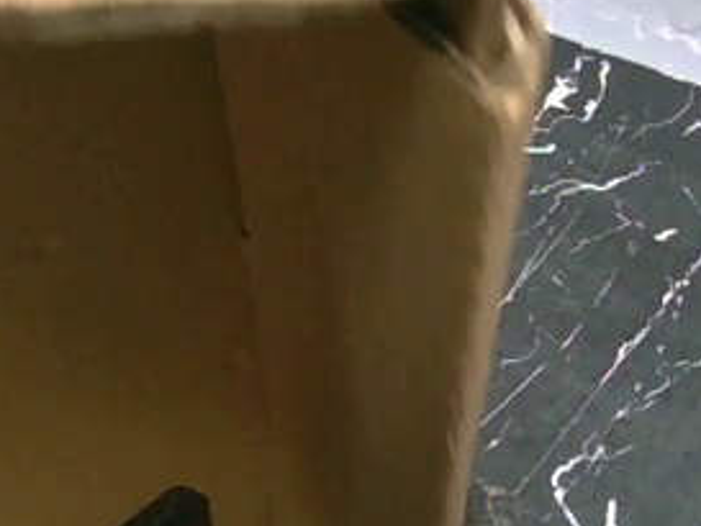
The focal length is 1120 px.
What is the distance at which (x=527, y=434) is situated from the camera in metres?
0.278

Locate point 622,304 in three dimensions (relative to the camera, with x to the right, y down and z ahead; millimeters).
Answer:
(78, 12, 317)

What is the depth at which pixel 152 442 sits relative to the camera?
0.555 feet

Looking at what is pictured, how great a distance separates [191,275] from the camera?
157mm

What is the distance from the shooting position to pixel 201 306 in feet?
0.526

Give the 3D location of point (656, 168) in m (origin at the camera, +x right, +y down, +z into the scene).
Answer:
(0.101, -0.031, 0.370)

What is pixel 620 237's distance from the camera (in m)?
0.341

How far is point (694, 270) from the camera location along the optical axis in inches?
12.98

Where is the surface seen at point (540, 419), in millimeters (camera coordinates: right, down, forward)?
(49, 40, 282)

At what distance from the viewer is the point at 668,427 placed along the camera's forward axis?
281mm

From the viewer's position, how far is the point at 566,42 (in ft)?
1.420

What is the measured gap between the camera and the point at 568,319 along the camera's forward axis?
31.2 cm
